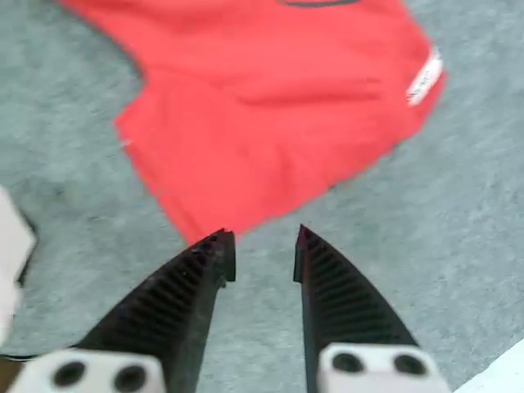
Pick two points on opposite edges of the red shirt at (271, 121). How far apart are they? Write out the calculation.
Physical size ≈ 21.4 cm
Edges: (117, 121), (422, 121)
Size in the image = 422 − 117 = 305 px
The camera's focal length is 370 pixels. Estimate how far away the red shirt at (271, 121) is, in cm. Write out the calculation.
Distance = focal length × physical size ÷ size in the image = 370 × 21.4 ÷ 305 = 26.0 cm
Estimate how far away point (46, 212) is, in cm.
22.6
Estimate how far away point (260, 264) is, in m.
0.28
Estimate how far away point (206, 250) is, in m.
0.12
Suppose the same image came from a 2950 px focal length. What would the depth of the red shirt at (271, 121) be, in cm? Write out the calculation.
Distance = focal length × physical size ÷ size in the image = 2950 × 21.4 ÷ 305 = 207.0 cm
